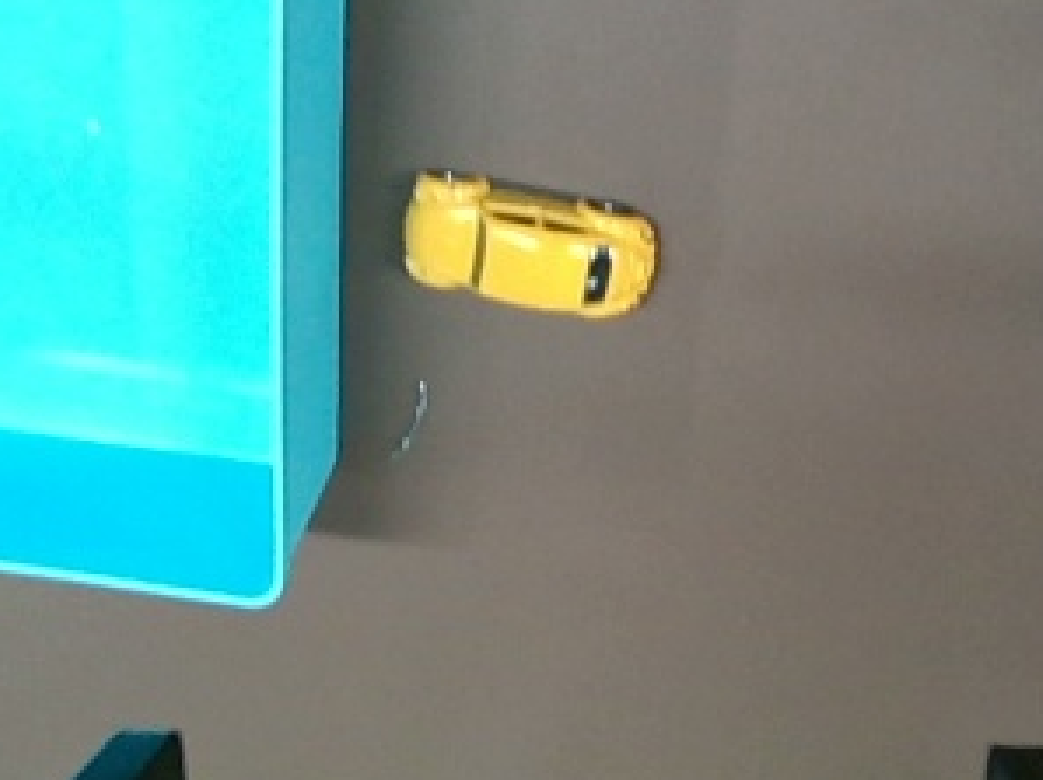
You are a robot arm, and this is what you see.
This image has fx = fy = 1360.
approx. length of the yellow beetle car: 105 millimetres
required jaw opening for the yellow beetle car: 49 millimetres
